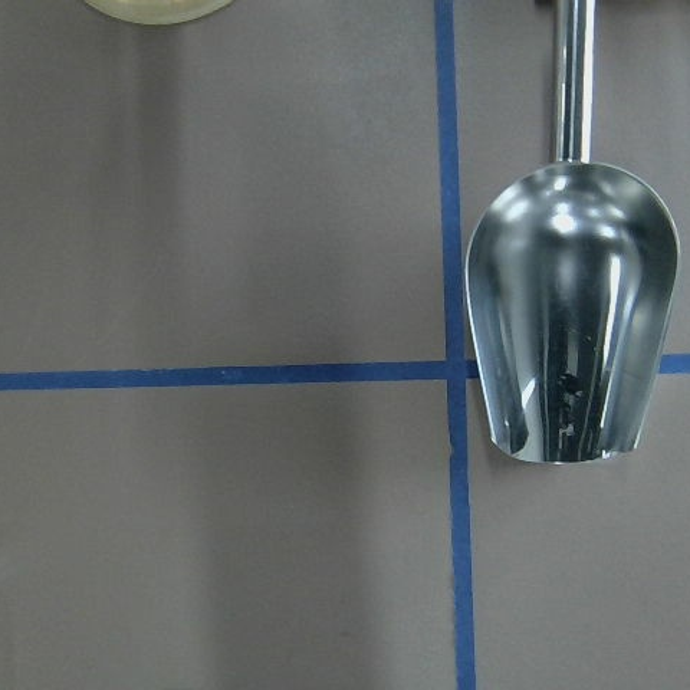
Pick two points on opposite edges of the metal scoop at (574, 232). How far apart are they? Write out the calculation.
Physical size ≈ 9.6 cm
Edges: (483, 217), (678, 250)
Size in the image = √((678 - 483)² + (250 - 217)²) = 198 px
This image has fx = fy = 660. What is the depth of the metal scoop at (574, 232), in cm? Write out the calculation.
Depth = focal length × physical size / size in the image = 660 × 9.6 / 198 = 32.0 cm
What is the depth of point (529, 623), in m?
0.345
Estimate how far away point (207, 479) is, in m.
0.362
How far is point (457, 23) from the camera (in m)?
0.353
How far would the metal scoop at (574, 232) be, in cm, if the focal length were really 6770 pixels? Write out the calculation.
Depth = focal length × physical size / size in the image = 6770 × 9.6 / 198 = 328.2 cm
